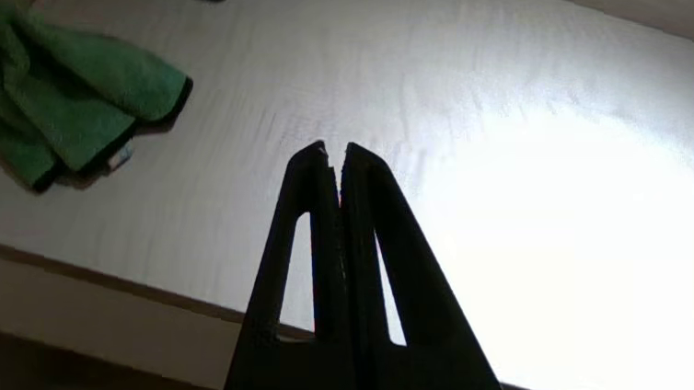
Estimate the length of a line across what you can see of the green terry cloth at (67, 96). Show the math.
True size ≈ 12.0 cm
Edges: (37, 189), (89, 33)
Size in the image = √((89 − 37)² + (189 − 33)²) = 164 px
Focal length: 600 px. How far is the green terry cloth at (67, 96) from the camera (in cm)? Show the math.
Distance = focal length × true size ÷ size in the image = 600 × 12.0 ÷ 164 = 43.9 cm
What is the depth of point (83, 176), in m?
0.449
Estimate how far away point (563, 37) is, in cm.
70.0
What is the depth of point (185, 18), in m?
0.574
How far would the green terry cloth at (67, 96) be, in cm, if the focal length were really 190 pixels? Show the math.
Distance = focal length × true size ÷ size in the image = 190 × 12.0 ÷ 164 = 13.9 cm
